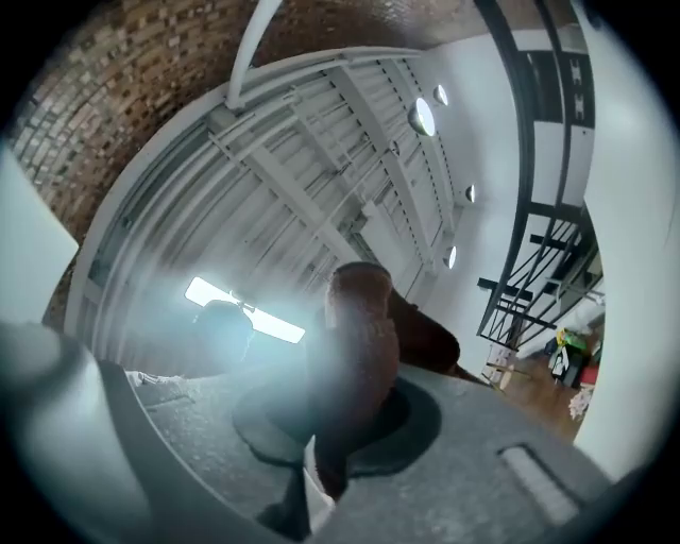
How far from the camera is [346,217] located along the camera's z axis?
2.356 metres

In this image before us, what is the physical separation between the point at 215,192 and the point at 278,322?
4.765ft

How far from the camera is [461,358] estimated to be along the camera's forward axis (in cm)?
322.7

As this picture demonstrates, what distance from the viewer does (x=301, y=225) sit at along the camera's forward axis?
6.453 ft

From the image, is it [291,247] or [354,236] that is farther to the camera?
[354,236]

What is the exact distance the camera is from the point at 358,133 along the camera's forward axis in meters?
2.074

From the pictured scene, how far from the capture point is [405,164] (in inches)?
116.40

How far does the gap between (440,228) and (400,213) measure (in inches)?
103.61

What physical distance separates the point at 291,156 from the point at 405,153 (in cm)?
264.0

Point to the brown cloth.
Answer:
(359, 340)

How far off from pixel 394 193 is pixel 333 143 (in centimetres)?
159.8

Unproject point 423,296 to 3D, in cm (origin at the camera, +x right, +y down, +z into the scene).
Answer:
(245.2, 67.2, 454.5)

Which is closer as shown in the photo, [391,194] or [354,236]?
[354,236]

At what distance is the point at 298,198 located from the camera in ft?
5.059

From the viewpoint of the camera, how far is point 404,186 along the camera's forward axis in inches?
107.10

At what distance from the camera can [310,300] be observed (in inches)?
92.78

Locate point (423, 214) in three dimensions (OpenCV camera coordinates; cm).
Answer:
(216.1, -161.5, 388.0)

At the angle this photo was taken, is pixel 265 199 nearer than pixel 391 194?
Yes
